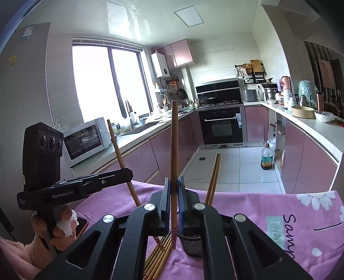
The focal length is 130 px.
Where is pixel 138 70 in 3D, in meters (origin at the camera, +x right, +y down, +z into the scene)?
(-0.627, -1.419, 2.031)

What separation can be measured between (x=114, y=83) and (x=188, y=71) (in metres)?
1.616

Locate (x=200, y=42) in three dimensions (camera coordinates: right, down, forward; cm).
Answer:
(57.9, -221.0, 203.3)

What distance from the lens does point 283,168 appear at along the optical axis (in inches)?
38.09

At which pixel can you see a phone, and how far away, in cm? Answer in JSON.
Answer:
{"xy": [81, 224], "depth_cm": 32.9}

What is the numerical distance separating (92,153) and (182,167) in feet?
4.119

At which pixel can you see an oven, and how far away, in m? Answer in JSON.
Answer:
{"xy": [222, 127], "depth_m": 2.163}

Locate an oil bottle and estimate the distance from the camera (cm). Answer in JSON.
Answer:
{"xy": [267, 157], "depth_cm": 134.7}

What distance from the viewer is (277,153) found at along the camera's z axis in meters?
1.280

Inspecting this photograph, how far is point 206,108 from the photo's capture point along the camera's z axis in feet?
6.983

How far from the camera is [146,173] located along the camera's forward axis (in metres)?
1.112

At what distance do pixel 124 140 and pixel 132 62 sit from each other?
1675 millimetres

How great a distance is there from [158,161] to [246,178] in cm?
106.0

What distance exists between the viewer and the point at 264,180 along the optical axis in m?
1.236

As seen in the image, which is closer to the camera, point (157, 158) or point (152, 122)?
point (157, 158)

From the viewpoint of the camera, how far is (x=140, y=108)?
2.122 metres

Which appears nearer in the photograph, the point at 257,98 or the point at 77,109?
the point at 77,109

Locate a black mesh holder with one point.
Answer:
[192,242]

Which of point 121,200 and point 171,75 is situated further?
point 171,75

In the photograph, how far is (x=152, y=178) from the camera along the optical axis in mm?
1189

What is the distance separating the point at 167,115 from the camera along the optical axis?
1.889 meters
